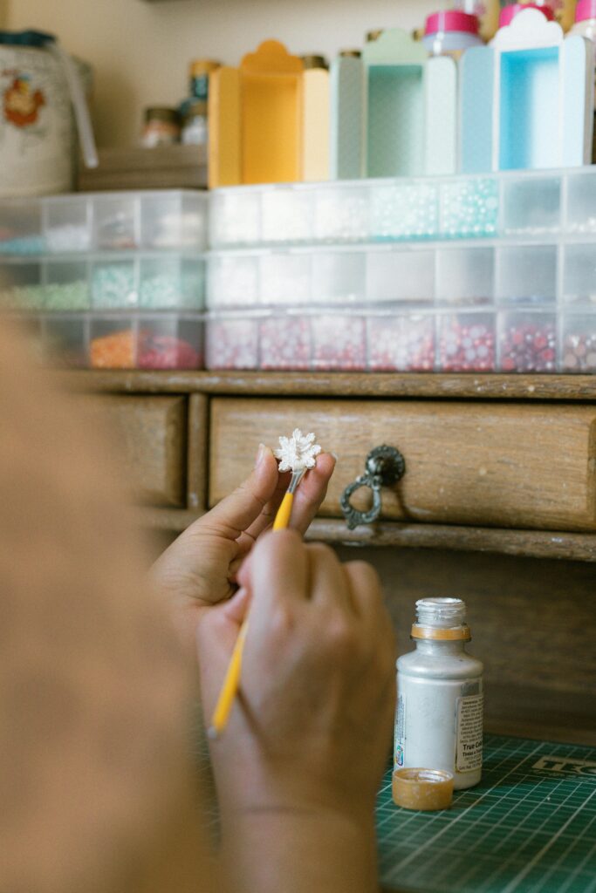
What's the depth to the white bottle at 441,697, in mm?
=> 836 mm
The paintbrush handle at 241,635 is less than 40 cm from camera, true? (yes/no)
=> No
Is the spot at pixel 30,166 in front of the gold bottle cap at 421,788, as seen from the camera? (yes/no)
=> No
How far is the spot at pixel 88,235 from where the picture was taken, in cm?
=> 115.6 cm
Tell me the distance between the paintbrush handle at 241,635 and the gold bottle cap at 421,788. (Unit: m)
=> 0.241 m
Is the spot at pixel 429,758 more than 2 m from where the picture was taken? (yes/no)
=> No
